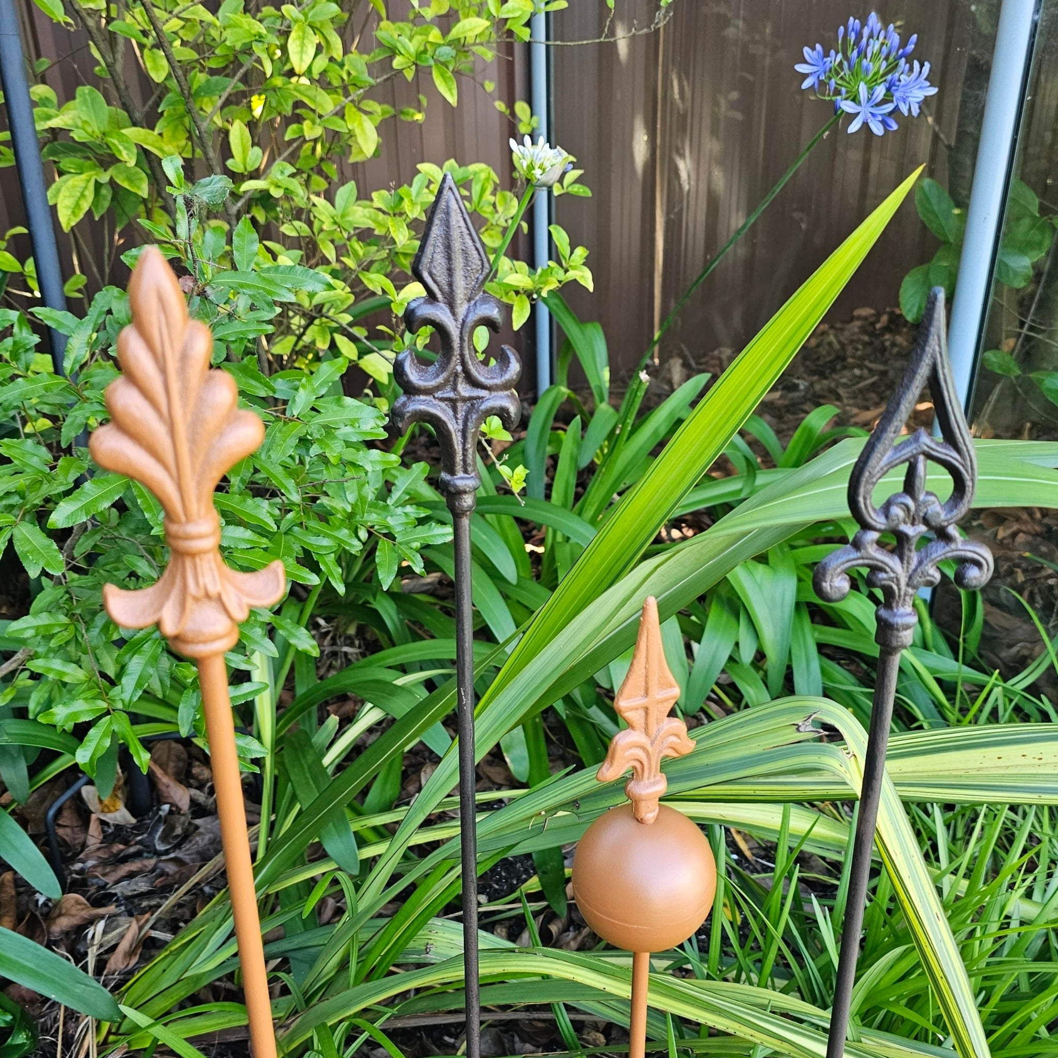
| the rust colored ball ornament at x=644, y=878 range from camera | 82.0 centimetres. |
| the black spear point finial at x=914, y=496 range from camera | 76.1 centimetres. |
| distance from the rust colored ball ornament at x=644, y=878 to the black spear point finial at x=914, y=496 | 27.1 centimetres. |
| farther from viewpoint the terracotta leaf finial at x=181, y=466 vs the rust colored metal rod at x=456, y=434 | The rust colored metal rod. |
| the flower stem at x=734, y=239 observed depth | 163.8 centimetres. |
